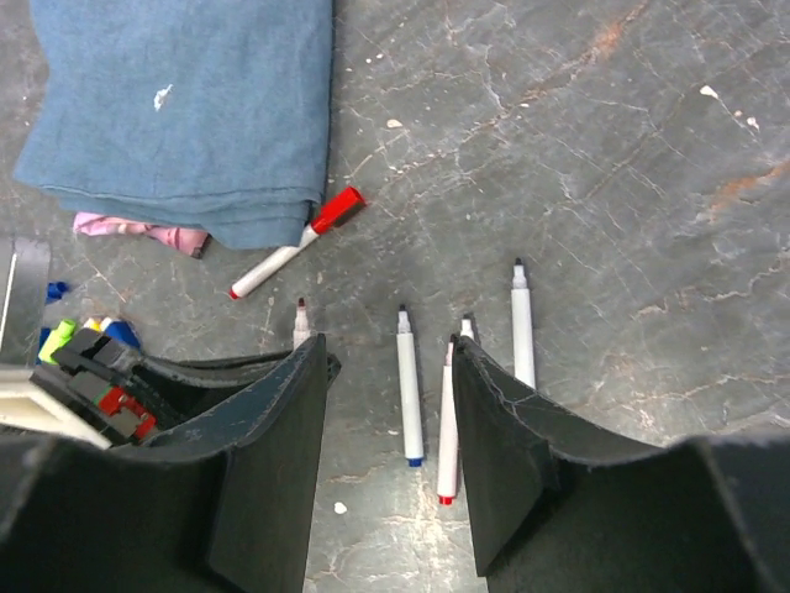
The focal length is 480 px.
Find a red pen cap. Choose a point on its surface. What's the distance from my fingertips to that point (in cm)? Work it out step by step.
Where the fingertips would meet: at (388, 352), depth ≈ 14.9 cm
Red pen cap: at (336, 213), depth ≈ 27.8 cm
Forward = object depth - fingertip depth = 27.8 - 14.9 = 12.9 cm
Right of the fingertips ≈ -3.2 cm
Down from the fingertips ≈ -6.6 cm
Straight-line distance = √(forward² + right² + down²) = √(12.9² + (-3.2)² + (-6.6)²) = 14.8 cm
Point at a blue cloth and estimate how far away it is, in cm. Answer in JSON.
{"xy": [228, 159], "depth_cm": 28.4}
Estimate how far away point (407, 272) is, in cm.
27.3
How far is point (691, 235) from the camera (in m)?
0.225
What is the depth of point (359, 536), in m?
0.268
